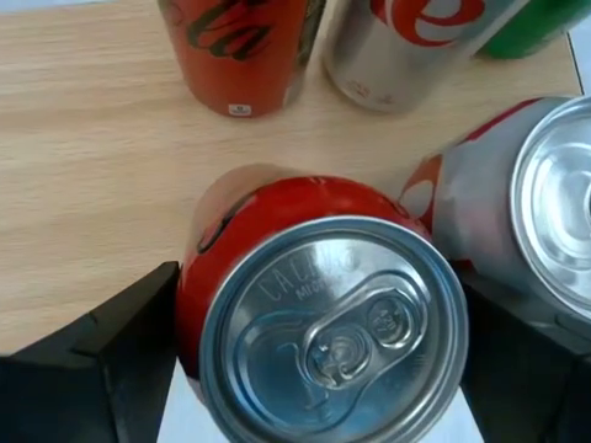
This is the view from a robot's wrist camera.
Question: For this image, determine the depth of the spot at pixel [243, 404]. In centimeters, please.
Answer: ~7.4 centimeters.

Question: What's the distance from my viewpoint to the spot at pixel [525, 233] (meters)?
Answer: ~0.091 meters.

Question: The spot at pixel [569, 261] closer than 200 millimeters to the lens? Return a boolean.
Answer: True

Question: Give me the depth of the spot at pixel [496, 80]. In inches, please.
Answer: ~8.8 inches.

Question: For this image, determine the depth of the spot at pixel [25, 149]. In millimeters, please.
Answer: ~190 millimeters.

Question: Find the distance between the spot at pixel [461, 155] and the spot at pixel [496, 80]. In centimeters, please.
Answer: ~14.7 centimeters.

